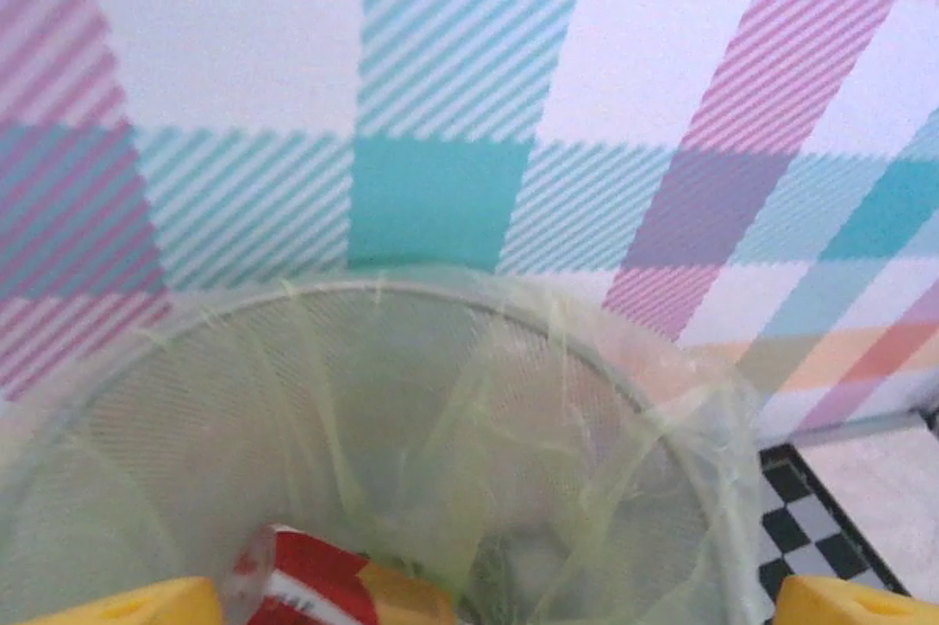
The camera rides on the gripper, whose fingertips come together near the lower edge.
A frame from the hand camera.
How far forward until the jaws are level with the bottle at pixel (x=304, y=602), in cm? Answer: 19.0 centimetres.
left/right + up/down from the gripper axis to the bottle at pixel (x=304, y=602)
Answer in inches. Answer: 4.2 inches left / 7.7 inches down.
